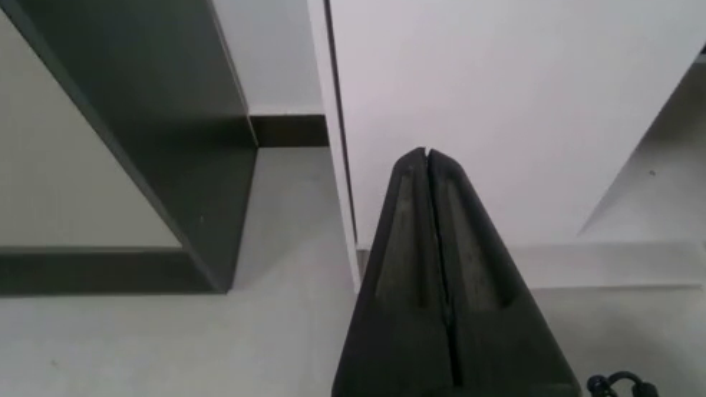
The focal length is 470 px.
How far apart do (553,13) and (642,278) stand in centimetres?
43.9

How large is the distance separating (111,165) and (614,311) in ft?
1.893

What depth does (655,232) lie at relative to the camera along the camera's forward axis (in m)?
0.477

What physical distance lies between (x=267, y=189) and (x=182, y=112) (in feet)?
0.790

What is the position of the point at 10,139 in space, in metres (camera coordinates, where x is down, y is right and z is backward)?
(-0.044, -0.254, -0.369)

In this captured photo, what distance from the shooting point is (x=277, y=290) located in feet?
2.015

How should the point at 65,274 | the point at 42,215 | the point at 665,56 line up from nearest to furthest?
the point at 665,56, the point at 42,215, the point at 65,274

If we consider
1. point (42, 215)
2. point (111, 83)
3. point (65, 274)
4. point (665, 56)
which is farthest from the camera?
point (65, 274)

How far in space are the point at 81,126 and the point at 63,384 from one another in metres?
0.372

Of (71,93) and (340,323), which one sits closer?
(71,93)

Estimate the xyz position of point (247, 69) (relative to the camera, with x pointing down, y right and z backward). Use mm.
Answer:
(-169, -136, -622)

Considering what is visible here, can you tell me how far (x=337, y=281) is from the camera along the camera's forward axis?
2.013 feet

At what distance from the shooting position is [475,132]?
0.343 meters

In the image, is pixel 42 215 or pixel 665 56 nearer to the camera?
pixel 665 56

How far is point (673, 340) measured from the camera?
546 mm

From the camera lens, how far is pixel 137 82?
394 millimetres

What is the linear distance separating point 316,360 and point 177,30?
38.7 cm

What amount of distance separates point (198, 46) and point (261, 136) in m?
0.226

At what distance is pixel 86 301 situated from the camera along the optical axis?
2.046 ft

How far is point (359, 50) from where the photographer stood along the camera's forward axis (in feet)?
0.934

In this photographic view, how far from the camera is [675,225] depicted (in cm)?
47.9

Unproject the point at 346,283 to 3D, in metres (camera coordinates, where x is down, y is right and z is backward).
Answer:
(0.109, -0.007, -0.614)
